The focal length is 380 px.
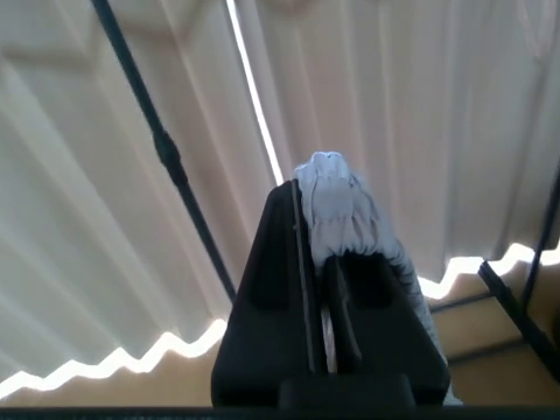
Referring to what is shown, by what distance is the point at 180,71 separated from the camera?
76.1cm

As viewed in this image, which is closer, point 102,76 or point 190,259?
point 102,76

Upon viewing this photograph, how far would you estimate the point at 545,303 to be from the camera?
3.695 feet

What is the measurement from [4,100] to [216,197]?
1.548ft

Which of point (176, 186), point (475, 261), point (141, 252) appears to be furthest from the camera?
point (475, 261)

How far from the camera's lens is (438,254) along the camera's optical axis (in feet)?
3.832

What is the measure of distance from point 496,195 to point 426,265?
11.59 inches

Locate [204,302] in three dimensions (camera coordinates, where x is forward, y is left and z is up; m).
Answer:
(1.243, 0.245, -0.301)

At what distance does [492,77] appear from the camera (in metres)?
0.815

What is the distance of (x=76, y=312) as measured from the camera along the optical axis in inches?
44.47

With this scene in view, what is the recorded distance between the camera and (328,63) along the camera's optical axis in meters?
0.761

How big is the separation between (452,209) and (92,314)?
1.084 m

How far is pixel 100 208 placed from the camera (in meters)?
0.878

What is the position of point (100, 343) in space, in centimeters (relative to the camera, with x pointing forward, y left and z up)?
(126.5, 59.6, -44.5)

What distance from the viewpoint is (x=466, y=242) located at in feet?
3.802

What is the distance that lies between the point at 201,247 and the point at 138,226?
0.610ft

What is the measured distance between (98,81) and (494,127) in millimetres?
876

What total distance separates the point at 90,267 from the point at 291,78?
0.745m

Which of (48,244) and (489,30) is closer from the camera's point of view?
(489,30)

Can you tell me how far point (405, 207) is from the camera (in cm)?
102.8

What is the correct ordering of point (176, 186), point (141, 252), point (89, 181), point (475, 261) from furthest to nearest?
point (475, 261) > point (141, 252) > point (89, 181) > point (176, 186)

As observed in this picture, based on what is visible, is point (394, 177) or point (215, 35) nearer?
point (215, 35)

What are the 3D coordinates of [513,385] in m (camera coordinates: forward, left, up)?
(1.005, -0.618, -0.465)
